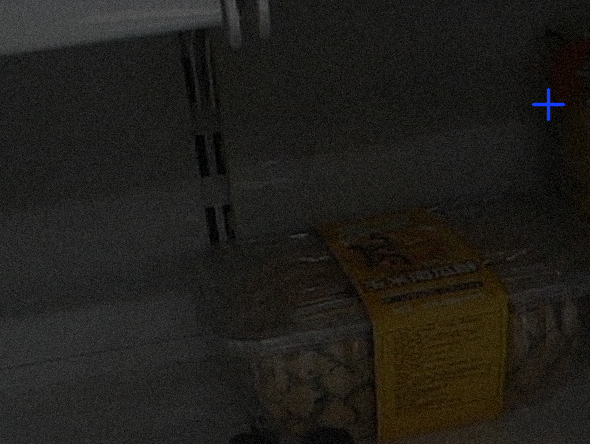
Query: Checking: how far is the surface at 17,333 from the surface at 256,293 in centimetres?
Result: 19.3
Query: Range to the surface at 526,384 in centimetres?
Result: 50.3
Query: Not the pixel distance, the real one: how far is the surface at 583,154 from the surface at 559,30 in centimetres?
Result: 8.4
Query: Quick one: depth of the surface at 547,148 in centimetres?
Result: 61.8
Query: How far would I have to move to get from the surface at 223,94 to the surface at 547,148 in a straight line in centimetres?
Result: 22.3
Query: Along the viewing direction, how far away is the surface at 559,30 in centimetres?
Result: 59.3
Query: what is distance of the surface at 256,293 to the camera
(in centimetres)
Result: 51.5
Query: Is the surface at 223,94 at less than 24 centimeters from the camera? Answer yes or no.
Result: no
